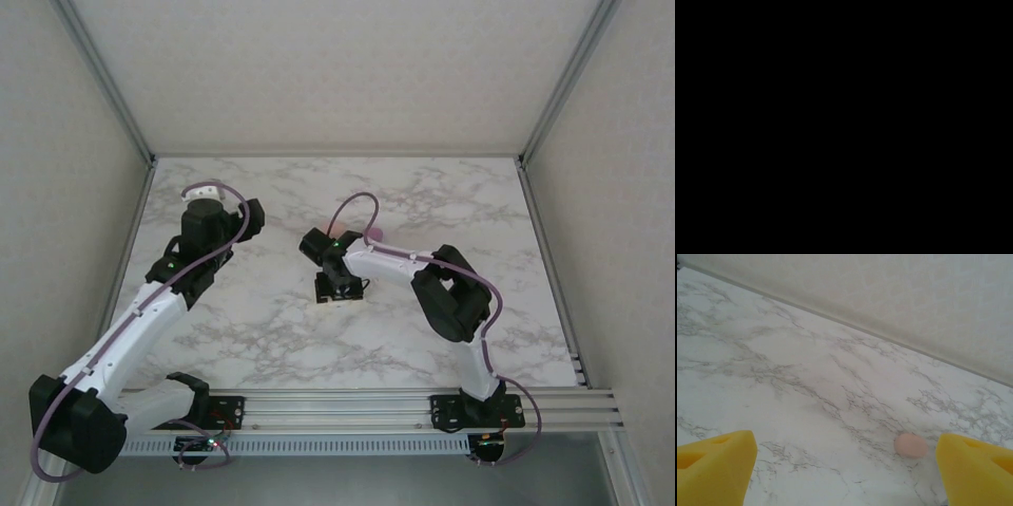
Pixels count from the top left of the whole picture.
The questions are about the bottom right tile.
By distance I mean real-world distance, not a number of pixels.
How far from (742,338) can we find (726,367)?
75 mm

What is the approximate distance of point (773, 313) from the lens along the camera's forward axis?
0.465 m

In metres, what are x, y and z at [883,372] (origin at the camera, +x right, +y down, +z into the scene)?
(0.095, -0.017, 0.485)

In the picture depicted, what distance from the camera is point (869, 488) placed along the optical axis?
1.085 feet

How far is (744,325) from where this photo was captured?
0.419m

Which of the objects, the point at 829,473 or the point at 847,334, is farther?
the point at 847,334

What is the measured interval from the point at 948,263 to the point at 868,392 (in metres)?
0.305

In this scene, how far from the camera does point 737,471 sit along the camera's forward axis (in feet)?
0.265

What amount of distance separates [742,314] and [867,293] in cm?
28.4

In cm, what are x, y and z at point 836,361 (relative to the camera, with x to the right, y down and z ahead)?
(-1.6, -3.9, 45.2)

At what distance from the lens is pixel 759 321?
1.441 ft

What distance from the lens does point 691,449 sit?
7.1 centimetres

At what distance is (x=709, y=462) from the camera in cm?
6.4

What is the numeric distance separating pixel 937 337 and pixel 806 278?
14.84 inches

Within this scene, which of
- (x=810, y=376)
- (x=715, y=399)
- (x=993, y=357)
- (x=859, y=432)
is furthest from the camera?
(x=993, y=357)

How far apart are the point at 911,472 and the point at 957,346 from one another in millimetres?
390

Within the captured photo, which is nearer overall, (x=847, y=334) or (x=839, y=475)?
(x=839, y=475)

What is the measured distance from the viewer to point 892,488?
343 millimetres

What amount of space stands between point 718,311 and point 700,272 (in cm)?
13.9

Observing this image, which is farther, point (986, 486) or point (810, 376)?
point (810, 376)

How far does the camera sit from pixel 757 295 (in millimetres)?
479

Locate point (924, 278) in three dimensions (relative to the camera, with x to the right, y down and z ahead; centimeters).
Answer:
(17.3, -21.7, 43.6)

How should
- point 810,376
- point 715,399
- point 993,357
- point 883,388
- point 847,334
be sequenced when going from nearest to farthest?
point 715,399
point 810,376
point 883,388
point 847,334
point 993,357
